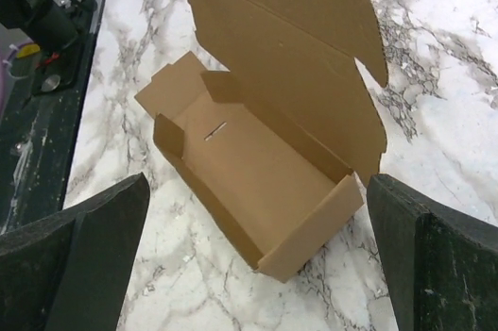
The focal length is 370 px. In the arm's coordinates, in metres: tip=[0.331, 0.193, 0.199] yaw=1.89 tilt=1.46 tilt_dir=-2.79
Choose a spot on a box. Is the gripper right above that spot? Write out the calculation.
Box: at (266, 138)
Where the gripper would land: (319, 279)
Gap right in the picture ≈ -0.043 m
Gap up in the picture ≈ 0.142 m
Picture right, in the arm's axes = (cos(yaw), sin(yaw)) = (cos(1.89), sin(1.89)) = (-0.314, 0.949)
Picture up, in the arm's axes = (-sin(yaw), cos(yaw)) = (-0.949, -0.314)
Move = gap right · picture right + gap up · picture up = -0.043 · (-0.314, 0.949) + 0.142 · (-0.949, -0.314) = (-0.121, -0.085) m
Goal = tip + move = (0.331, 0.193) + (-0.121, -0.085) = (0.210, 0.108) m
Length of the move = √((-0.121)² + (-0.085)²) = 0.148 m
Lined up (within 0.02 m)? 0.148 ≥ 0.02, so no
